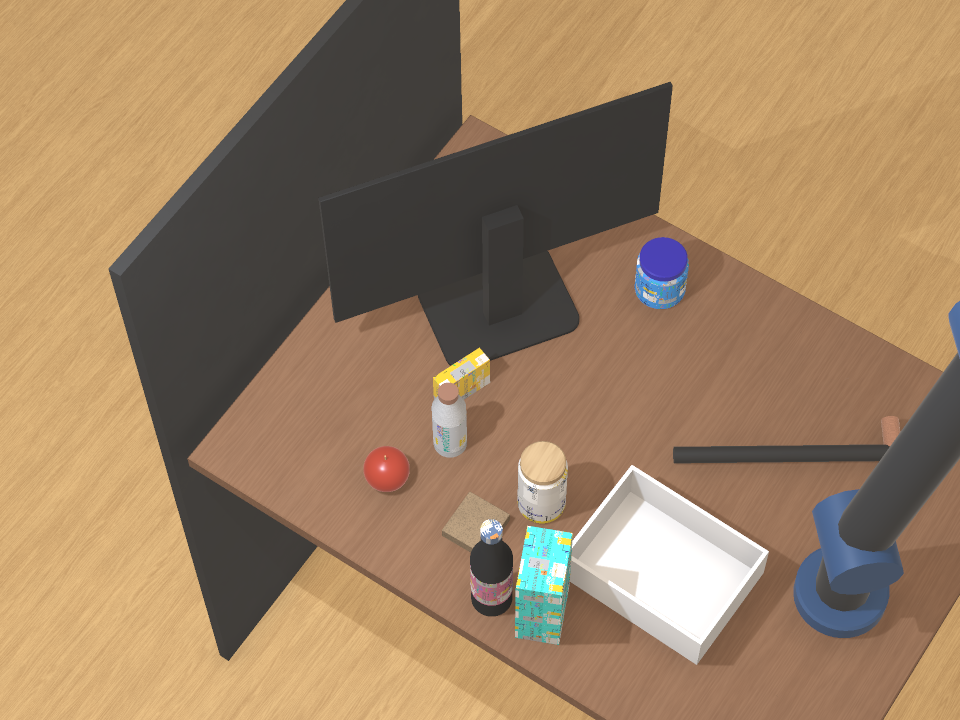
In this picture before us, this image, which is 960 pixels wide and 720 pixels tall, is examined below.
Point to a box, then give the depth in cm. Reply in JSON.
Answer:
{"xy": [466, 374], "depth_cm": 331.5}

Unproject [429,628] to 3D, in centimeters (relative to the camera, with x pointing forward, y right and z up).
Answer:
(407.8, -9.3, -49.3)

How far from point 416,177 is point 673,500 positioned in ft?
1.996

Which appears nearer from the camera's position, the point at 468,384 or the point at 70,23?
the point at 468,384

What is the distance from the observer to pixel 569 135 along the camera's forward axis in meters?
3.117

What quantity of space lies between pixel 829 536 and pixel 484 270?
66.8cm

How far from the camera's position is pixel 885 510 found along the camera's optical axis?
2.898 metres

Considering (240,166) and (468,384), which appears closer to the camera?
(240,166)

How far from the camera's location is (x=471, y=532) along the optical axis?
3.243 metres

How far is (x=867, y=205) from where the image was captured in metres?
4.530

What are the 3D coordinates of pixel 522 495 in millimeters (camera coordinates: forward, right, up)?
(3219, 62, -196)

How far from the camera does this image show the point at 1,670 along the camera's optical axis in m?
4.044

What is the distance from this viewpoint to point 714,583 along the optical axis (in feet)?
10.563

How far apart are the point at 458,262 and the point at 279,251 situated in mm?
267

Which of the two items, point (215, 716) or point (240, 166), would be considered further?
point (215, 716)

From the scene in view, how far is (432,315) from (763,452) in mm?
554

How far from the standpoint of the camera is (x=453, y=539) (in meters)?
3.248

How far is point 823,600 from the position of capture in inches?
124.59
